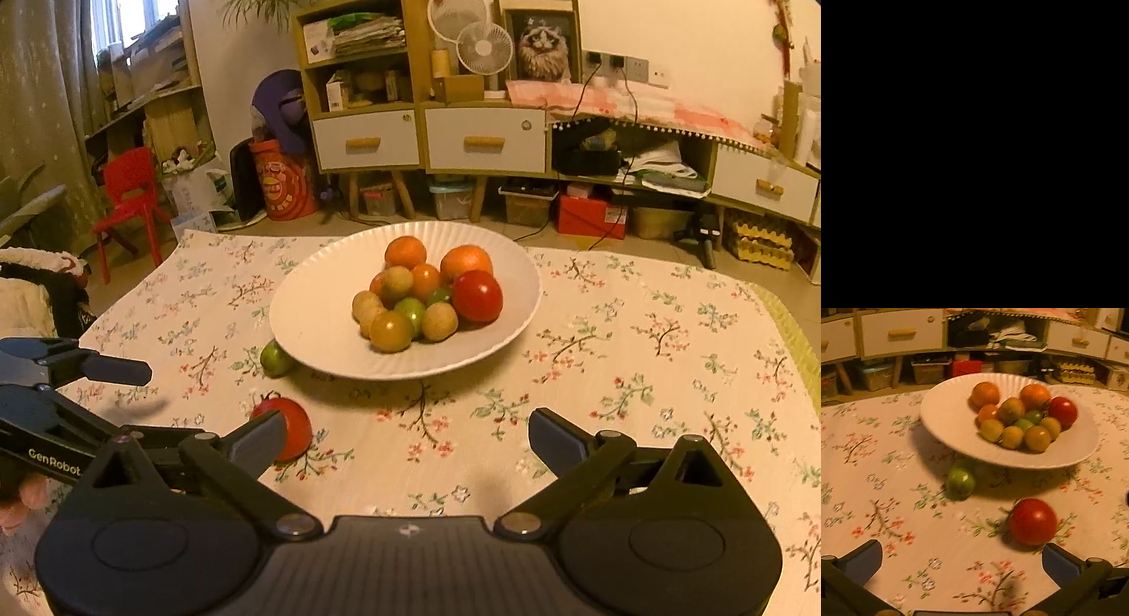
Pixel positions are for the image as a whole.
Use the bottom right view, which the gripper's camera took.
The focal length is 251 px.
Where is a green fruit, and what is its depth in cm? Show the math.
Location: (961, 483)
Opposite edges: (955, 500), (964, 468)
Size in the image = sqrt((964 - 955)^2 + (500 - 468)^2) = 33 px
True size: about 3.1 cm
Depth = focal length * true size / size in the image = 251 * 3.1 / 33 = 23.6 cm
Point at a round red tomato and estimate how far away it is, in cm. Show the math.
Location: (1032, 521)
Opposite edges: (1023, 546), (1042, 500)
Size in the image = sqrt((1042 - 1023)^2 + (546 - 500)^2) = 50 px
True size: about 3.9 cm
Depth = focal length * true size / size in the image = 251 * 3.9 / 50 = 19.6 cm
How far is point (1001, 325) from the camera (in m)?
1.052
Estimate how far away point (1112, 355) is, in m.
1.227
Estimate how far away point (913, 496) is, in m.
0.226
